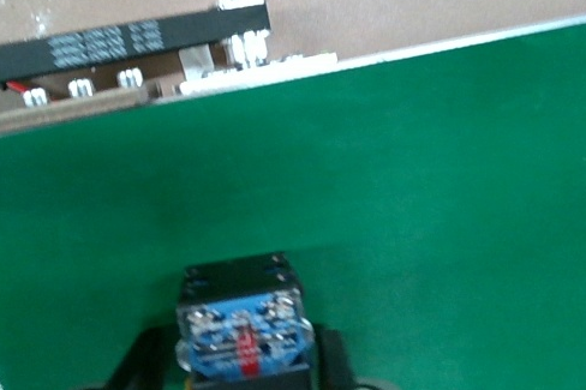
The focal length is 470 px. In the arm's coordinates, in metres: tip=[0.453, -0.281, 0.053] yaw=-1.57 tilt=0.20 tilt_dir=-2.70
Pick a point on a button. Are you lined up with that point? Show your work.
Button: pixel (249, 361)
Going straight down, the gripper lands at: (239, 355)
Error right in the picture ≈ 0.002 m
Error up in the picture ≈ 0.023 m
Picture right, in the arm's axes = (cos(yaw), sin(yaw)) = (cos(-1.57), sin(-1.57)) = (0.001, -1.000)
Picture up, in the arm's axes = (-sin(yaw), cos(yaw)) = (1.000, 0.001)
Move = error right · picture right + error up · picture up = 0.002 · (0.001, -1.000) + 0.023 · (1.000, 0.001) = (0.023, -0.002) m
Goal = tip + move = (0.453, -0.281) + (0.023, -0.002) = (0.476, -0.283) m
Distance to move = √(0.023² + (-0.002)²) = 0.023 m
Lined up (within 0.02 m)? 0.023 ≥ 0.02, so no
